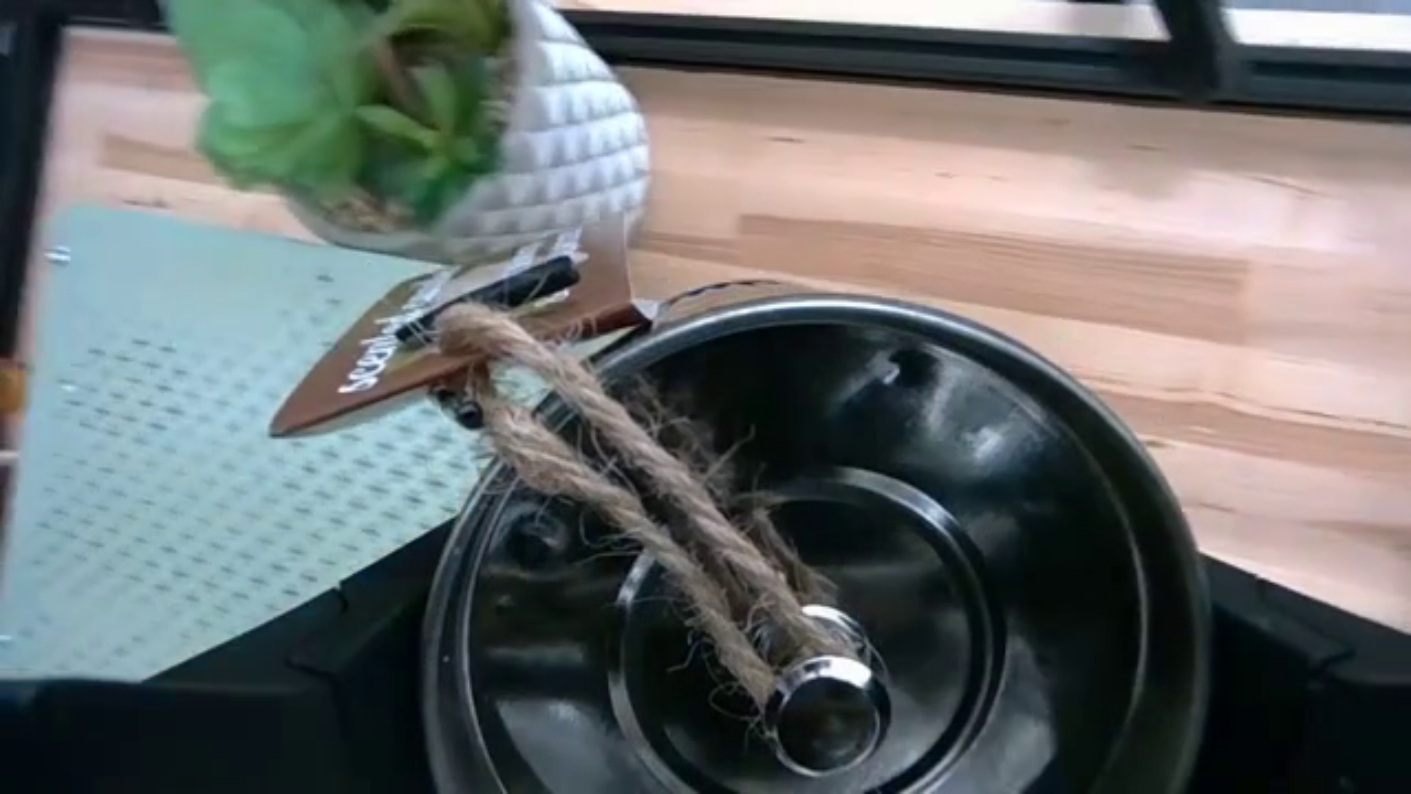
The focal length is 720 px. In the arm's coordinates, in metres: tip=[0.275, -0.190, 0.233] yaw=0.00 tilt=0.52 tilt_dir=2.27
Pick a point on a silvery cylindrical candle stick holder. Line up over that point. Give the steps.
Silvery cylindrical candle stick holder: pixel (885, 530)
Going straight down, the gripper lands at: (788, 524)
Error right in the image ≈ 0.017 m
Error up in the image ≈ 0.003 m
Image right, in the arm's axes = (cos(yaw), sin(yaw)) = (cos(0.00), sin(0.00)) = (1.000, 0.000)
Image up, in the arm's axes = (-sin(yaw), cos(yaw)) = (0.000, 1.000)
Move = error right · image right + error up · image up = 0.017 · (1.000, 0.000) + 0.003 · (0.000, 1.000) = (0.017, 0.003) m
Target = tip + move = (0.275, -0.190) + (0.017, 0.003) = (0.292, -0.187) m
Length of the move = √(0.017² + 0.003²) = 0.017 m
Lined up to begin with (within 0.02 m)? 0.017 < 0.02, so yes
